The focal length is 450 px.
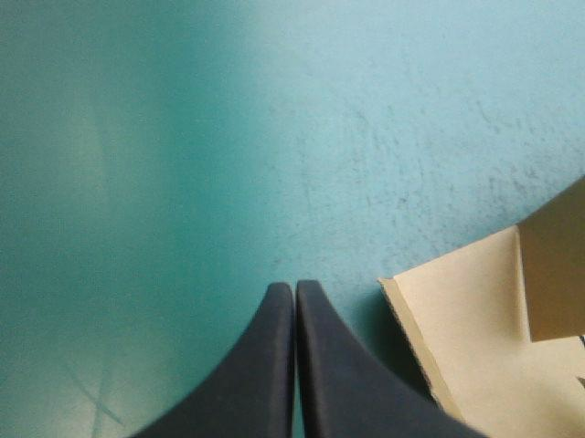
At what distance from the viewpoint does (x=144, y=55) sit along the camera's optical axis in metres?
0.416

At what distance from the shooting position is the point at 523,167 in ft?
1.215

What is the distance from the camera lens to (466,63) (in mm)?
405

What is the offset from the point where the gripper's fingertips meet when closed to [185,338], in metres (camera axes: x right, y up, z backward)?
(-0.078, -0.072, -0.212)

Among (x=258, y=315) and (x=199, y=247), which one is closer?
(x=258, y=315)

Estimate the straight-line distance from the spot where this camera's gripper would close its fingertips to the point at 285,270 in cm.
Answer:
22.9

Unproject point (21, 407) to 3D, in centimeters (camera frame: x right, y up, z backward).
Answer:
(-18.8, -14.8, -32.0)

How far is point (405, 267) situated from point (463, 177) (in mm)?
91

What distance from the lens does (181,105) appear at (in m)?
0.398

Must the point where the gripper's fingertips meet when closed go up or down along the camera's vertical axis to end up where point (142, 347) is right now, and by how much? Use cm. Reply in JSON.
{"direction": "down", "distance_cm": 7.8}

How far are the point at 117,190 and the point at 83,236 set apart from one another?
1.76 inches

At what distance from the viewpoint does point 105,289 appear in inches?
13.61

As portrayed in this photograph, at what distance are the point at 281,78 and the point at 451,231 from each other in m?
0.195

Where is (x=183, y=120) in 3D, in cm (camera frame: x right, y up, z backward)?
(-9.2, 6.6, -39.3)

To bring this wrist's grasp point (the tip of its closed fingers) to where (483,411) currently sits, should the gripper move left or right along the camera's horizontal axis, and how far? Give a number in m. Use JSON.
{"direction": "right", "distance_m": 0.131}

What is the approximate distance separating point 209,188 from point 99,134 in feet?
0.360

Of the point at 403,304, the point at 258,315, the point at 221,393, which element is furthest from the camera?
the point at 403,304

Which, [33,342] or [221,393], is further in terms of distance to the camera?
[33,342]

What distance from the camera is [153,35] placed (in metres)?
0.424

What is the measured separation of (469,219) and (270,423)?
0.330 metres

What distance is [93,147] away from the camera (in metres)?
0.386

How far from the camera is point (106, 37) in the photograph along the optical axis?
424 millimetres

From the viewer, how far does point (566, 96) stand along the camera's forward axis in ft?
1.284

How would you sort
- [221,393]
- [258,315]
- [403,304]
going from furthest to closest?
[403,304] → [258,315] → [221,393]

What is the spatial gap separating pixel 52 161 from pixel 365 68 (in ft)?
0.921

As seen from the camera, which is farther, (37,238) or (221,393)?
(37,238)

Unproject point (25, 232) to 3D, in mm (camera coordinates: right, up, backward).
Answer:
(-210, -28, -363)
